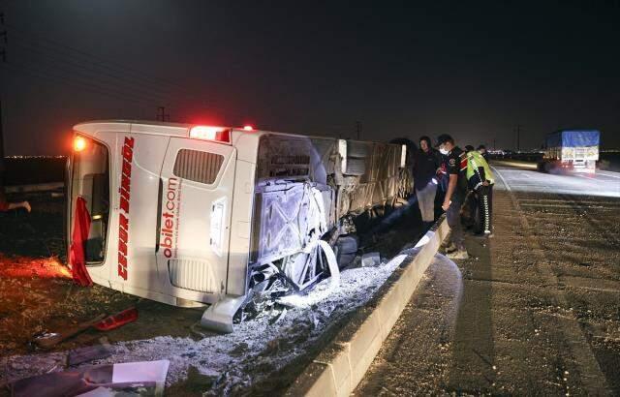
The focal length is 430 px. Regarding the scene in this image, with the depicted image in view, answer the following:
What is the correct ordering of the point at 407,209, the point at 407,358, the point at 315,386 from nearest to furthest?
the point at 315,386 < the point at 407,358 < the point at 407,209

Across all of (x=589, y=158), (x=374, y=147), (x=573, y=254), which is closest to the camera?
(x=573, y=254)

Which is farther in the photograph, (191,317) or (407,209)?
(407,209)

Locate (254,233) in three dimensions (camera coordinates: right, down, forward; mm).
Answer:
(-521, 330, 3973)

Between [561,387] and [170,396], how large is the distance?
2.66m

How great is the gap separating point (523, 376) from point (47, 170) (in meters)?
42.2

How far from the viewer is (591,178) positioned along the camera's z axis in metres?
21.3

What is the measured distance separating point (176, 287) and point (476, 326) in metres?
2.82

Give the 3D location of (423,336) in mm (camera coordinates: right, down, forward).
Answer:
(941, 1142, 3516)

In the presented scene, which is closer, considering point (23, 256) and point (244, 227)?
point (244, 227)

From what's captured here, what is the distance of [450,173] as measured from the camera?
6363 mm

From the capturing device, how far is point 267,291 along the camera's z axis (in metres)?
4.62

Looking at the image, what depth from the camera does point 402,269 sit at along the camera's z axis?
438 cm

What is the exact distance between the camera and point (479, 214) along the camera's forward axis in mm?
7410

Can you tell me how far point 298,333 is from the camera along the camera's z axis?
3979mm

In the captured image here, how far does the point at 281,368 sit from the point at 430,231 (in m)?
3.80

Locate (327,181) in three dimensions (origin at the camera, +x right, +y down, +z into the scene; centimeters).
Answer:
(27, -26, 651)

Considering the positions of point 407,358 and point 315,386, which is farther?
point 407,358

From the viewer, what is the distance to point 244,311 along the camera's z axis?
4.34 metres

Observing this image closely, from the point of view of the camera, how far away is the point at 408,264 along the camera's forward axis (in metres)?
4.57

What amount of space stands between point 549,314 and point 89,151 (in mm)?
5215

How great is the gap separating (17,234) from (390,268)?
24.8ft

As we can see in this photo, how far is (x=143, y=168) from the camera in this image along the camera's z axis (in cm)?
425
